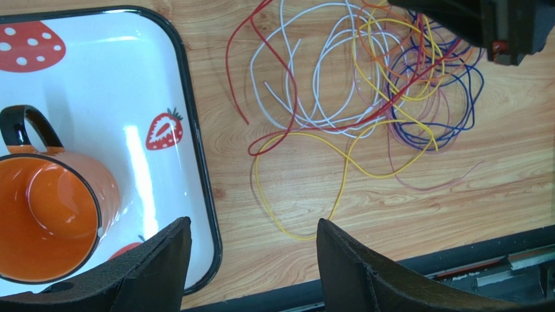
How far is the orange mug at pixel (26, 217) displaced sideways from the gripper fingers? left: 195 mm
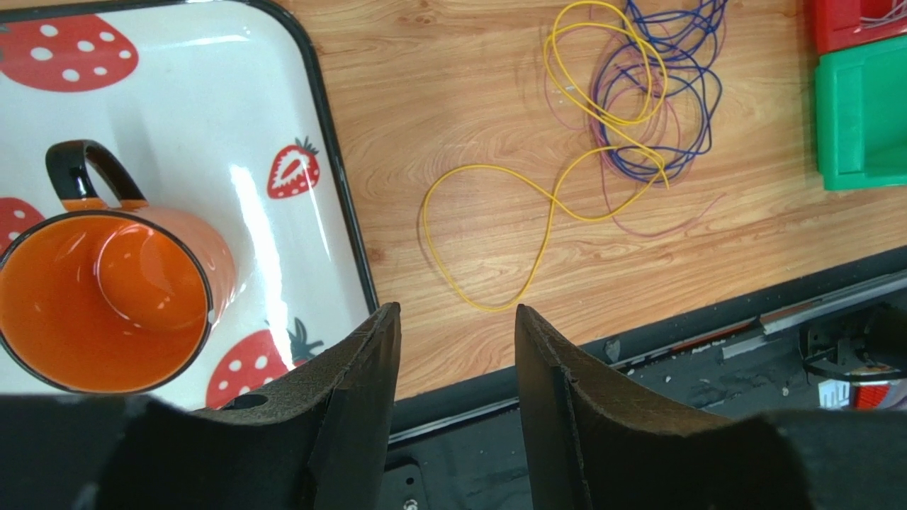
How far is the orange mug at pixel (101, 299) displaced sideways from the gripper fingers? left: 214 mm
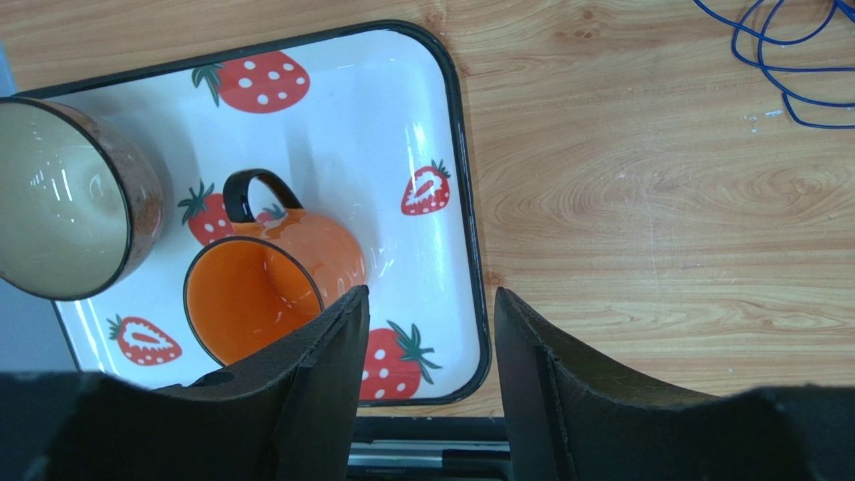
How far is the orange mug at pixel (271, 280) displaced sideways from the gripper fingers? left: 121 mm
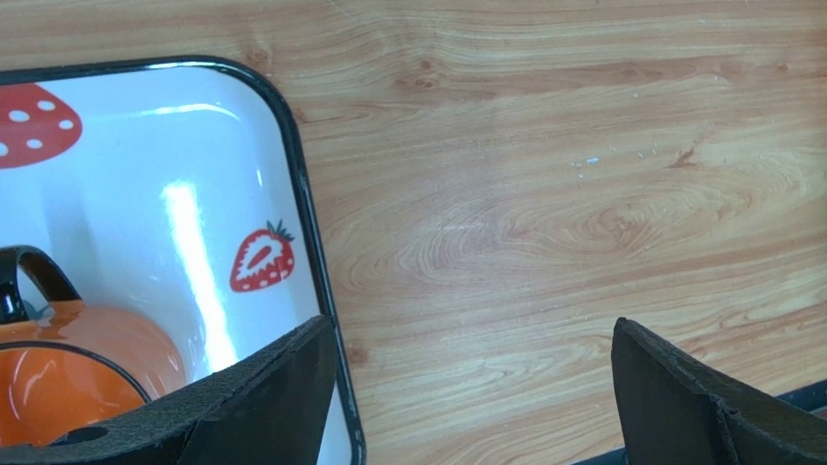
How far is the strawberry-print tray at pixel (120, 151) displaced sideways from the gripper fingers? left: 180 mm
